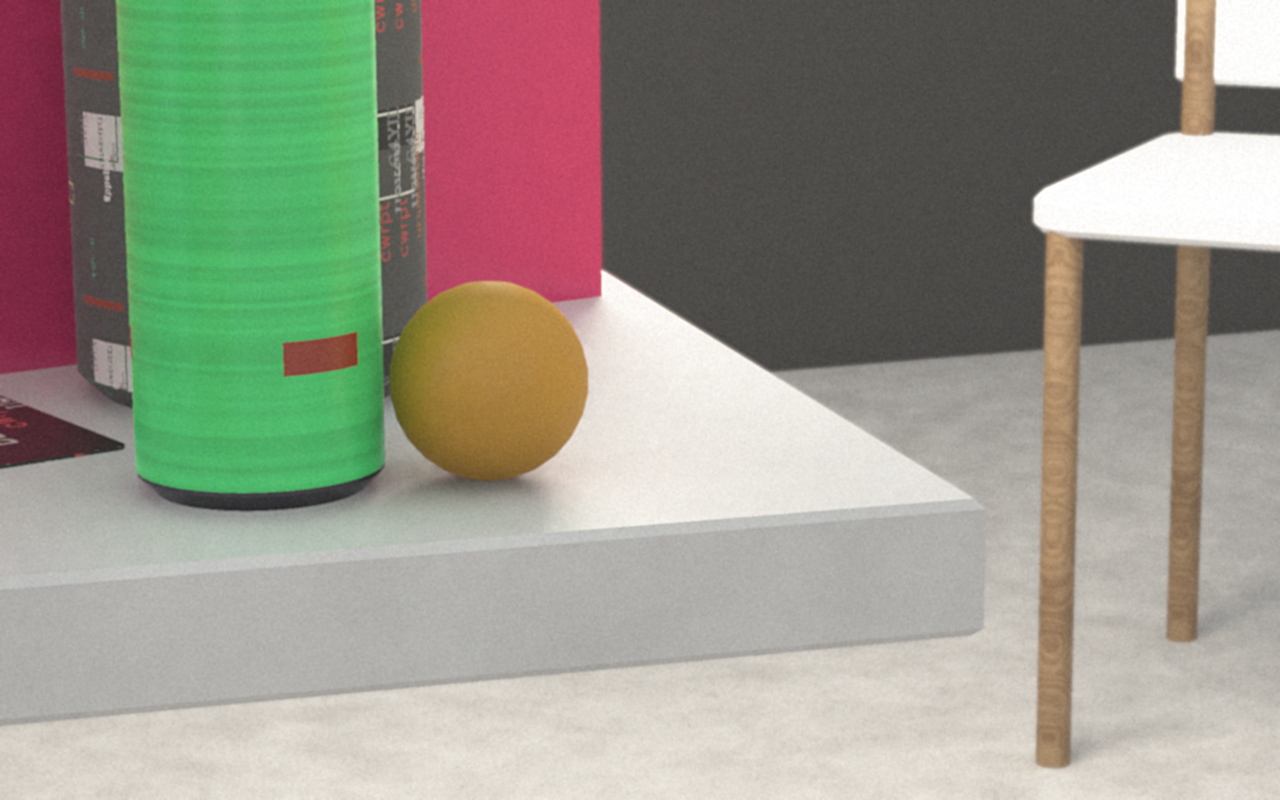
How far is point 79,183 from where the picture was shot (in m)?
0.752

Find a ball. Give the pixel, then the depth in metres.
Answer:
(488, 380), 0.662 metres

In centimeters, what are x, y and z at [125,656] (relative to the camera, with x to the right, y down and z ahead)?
(-10.0, 5.0, 62.1)

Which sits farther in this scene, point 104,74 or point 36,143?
point 36,143

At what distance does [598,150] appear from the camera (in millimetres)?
888

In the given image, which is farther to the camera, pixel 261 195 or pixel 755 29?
pixel 755 29

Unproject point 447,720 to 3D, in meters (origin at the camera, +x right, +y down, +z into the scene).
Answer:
(-0.162, 0.269, 2.671)

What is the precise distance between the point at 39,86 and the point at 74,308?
2.25 inches

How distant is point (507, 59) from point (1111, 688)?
1.960 m

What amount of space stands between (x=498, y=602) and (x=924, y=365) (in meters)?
3.462

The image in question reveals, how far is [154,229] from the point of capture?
2.136ft

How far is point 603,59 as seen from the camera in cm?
388.2

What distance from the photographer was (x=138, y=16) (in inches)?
25.35

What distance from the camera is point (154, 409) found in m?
0.661

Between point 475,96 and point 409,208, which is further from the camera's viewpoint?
point 475,96

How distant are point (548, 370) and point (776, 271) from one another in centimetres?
336.0

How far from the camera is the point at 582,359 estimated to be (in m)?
0.678

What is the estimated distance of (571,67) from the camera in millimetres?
878
